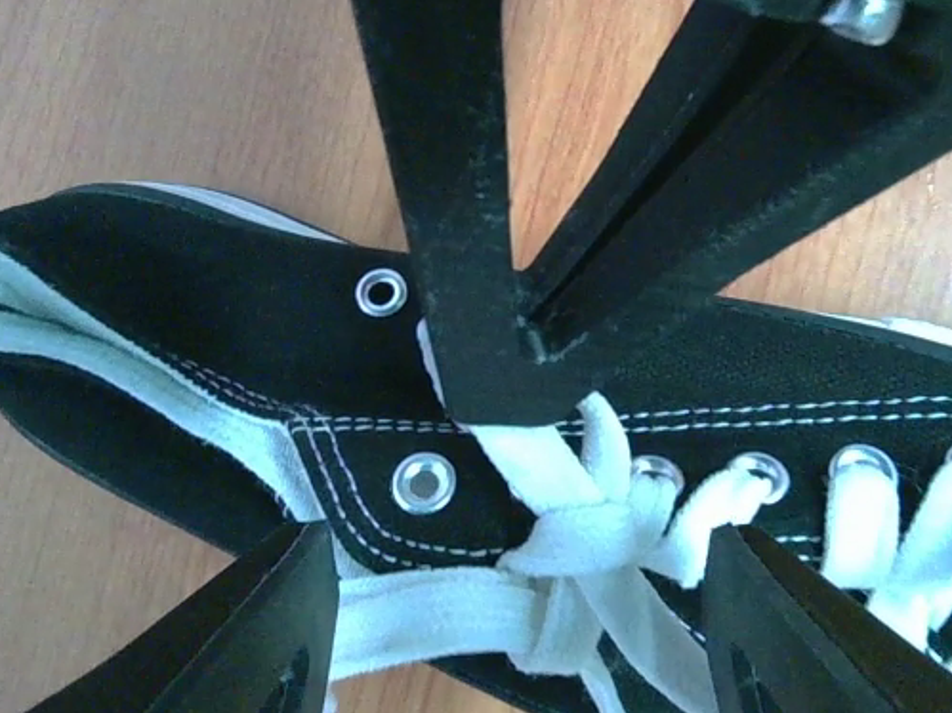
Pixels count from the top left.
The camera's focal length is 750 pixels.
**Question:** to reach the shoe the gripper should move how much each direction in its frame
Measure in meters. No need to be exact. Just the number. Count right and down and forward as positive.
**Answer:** [-0.05, -0.01, +0.04]

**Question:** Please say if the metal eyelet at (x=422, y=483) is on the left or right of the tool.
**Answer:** left

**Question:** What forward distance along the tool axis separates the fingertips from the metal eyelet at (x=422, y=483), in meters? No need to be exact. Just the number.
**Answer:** 0.02

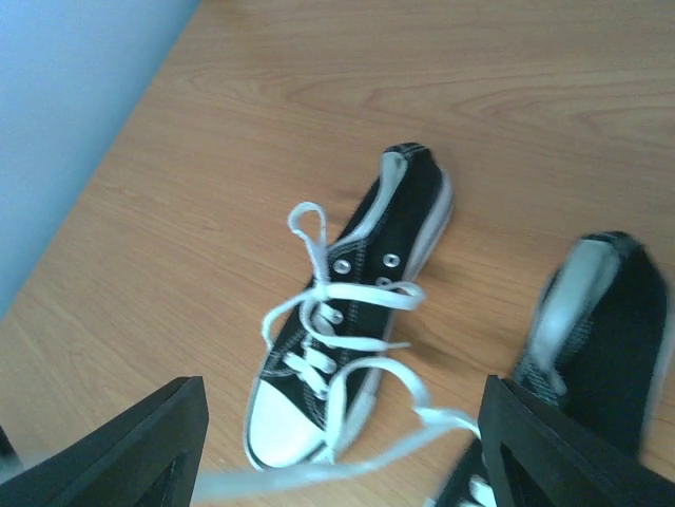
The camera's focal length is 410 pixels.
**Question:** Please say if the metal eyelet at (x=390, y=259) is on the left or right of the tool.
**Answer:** right

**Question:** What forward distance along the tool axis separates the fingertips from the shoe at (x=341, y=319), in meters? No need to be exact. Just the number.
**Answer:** 0.16

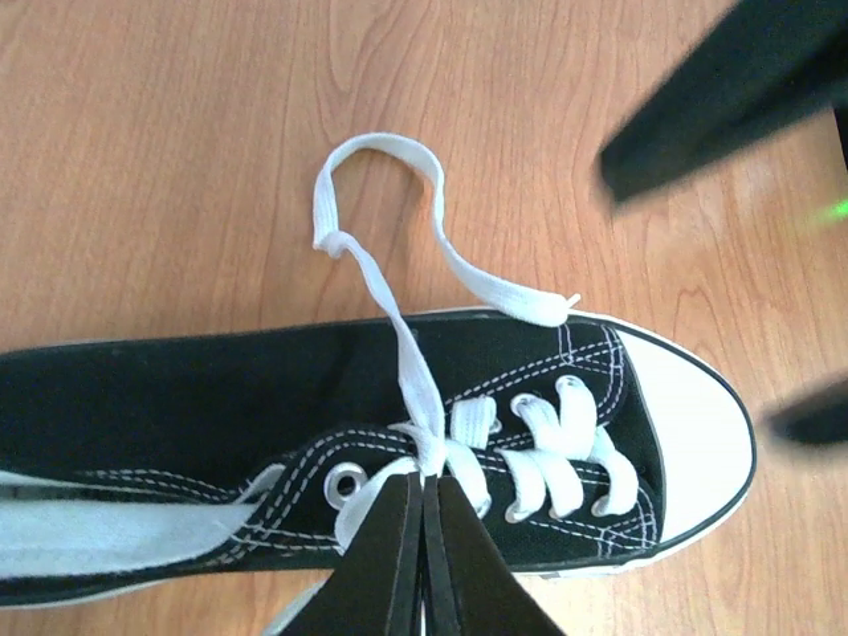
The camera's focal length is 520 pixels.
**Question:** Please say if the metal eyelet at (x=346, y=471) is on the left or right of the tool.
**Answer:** left

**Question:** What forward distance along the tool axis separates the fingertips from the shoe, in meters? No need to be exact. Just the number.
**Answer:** 0.03

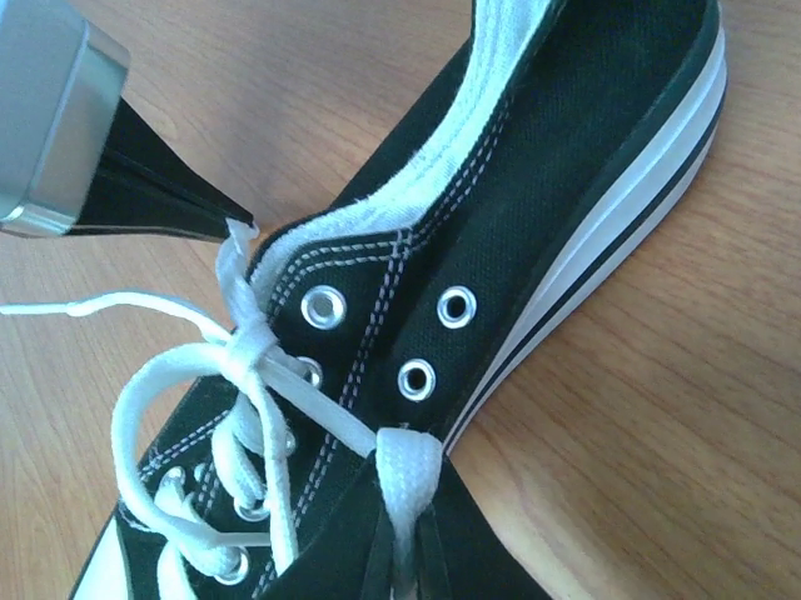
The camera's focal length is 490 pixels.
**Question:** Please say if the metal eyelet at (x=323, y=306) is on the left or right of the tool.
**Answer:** left

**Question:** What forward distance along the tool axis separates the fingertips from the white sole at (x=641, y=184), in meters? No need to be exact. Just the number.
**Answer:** 0.03

